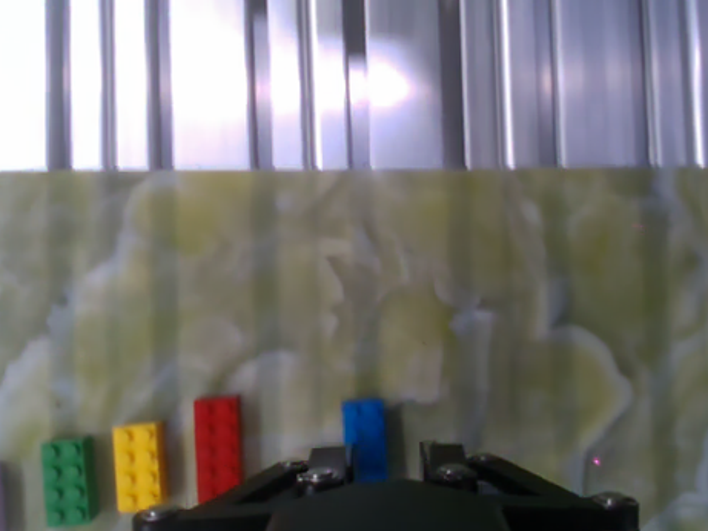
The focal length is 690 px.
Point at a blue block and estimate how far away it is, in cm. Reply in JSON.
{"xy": [366, 438], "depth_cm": 27.0}
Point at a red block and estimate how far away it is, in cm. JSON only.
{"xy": [215, 410], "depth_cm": 26.8}
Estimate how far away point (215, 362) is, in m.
0.278
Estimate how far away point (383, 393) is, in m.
0.281
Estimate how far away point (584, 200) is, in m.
0.288
